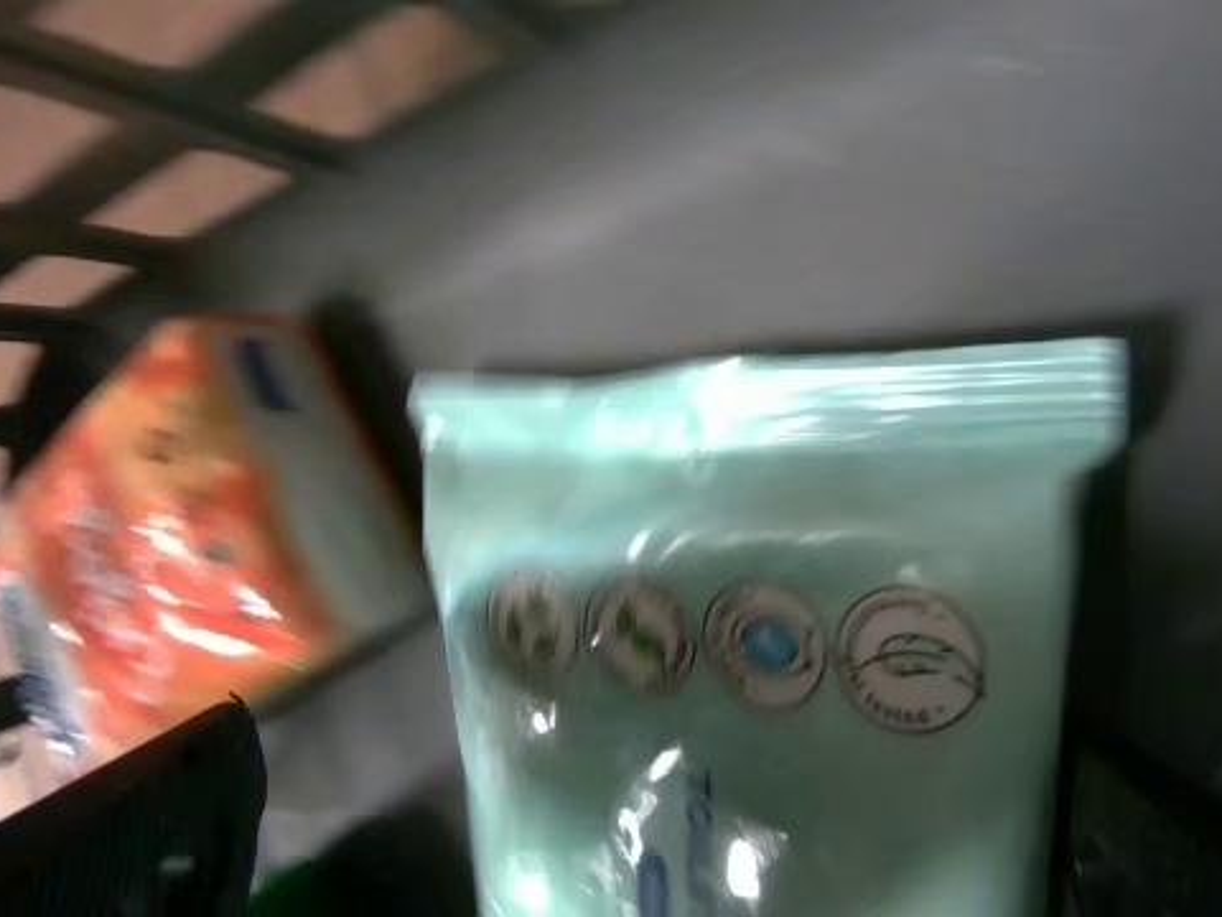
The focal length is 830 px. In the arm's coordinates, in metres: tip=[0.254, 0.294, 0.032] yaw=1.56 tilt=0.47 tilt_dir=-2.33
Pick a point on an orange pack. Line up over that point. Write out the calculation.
Orange pack: at (179, 533)
Going straight down, the gripper lands at: (651, 730)
Gap right in the picture ≈ -0.079 m
Gap up in the picture ≈ 0.016 m
Picture right, in the arm's axes = (cos(yaw), sin(yaw)) = (cos(1.56), sin(1.56)) = (0.011, 1.000)
Picture up, in the arm's axes = (-sin(yaw), cos(yaw)) = (-1.000, 0.011)
Move = gap right × picture right + gap up × picture up = -0.079 × (0.011, 1.000) + 0.016 × (-1.000, 0.011) = (-0.017, -0.079) m
Goal = tip + move = (0.254, 0.294) + (-0.017, -0.079) = (0.237, 0.215) m
Length of the move = √((-0.017)² + (-0.079)²) = 0.081 m
Lined up before moving (within 0.02 m)? 0.081 ≥ 0.02, so no
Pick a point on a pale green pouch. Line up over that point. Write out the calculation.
Pale green pouch: at (765, 612)
Going straight down, the gripper lands at: (651, 730)
Gap right in the picture ≈ 0.013 m
Gap up in the picture ≈ 0.016 m
Picture right, in the arm's axes = (cos(yaw), sin(yaw)) = (cos(1.56), sin(1.56)) = (0.011, 1.000)
Picture up, in the arm's axes = (-sin(yaw), cos(yaw)) = (-1.000, 0.011)
Move = gap right × picture right + gap up × picture up = 0.013 × (0.011, 1.000) + 0.016 × (-1.000, 0.011) = (-0.016, 0.013) m
Goal = tip + move = (0.254, 0.294) + (-0.016, 0.013) = (0.238, 0.307) m
Length of the move = √((-0.016)² + 0.013²) = 0.021 m
Lined up before moving (within 0.02 m)? 0.021 ≥ 0.02, so no
